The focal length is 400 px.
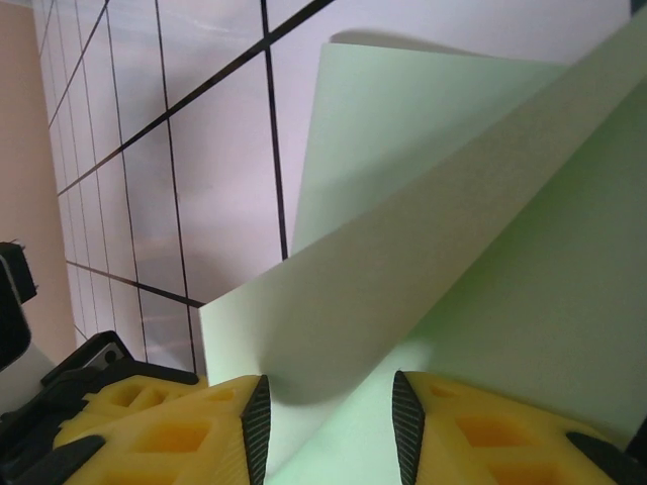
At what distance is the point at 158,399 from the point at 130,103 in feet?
0.644

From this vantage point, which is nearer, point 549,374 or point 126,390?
point 549,374

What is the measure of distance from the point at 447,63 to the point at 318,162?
0.153 feet

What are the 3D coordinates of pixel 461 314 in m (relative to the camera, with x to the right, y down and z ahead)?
(0.030, 0.015, 0.087)

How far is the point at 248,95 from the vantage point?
0.475 feet

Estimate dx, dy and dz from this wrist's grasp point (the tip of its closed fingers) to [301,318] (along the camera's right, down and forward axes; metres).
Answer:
(-0.007, -0.016, 0.007)

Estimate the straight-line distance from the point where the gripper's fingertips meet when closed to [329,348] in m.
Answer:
0.012

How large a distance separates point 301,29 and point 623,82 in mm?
87

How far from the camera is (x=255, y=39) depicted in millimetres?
137

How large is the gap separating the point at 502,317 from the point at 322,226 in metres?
0.058

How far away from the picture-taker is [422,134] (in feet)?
0.295

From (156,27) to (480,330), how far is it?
0.218 meters

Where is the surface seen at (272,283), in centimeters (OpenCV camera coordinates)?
(-1.3, 0.9, 10.1)

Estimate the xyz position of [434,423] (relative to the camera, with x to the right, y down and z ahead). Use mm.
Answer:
(19, 30, 67)

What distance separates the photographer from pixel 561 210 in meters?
0.069

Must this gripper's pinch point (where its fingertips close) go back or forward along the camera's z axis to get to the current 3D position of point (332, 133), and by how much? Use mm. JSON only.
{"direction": "forward", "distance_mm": 20}

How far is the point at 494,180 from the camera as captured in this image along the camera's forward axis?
7.6 cm

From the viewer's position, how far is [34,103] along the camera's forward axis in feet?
1.998

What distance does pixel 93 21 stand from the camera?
0.309 m

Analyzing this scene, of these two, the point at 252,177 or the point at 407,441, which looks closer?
the point at 407,441

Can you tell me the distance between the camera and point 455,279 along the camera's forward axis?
8.6 cm

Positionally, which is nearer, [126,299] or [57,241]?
[126,299]

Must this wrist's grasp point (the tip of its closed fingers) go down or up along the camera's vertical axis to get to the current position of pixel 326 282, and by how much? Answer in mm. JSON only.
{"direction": "up", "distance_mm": 26}

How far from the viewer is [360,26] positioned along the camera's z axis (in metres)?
0.100

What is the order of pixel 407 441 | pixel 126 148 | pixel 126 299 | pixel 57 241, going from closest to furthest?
pixel 407 441, pixel 126 148, pixel 126 299, pixel 57 241

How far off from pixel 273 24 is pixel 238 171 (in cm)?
5.4

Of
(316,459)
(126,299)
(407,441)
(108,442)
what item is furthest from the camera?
(126,299)
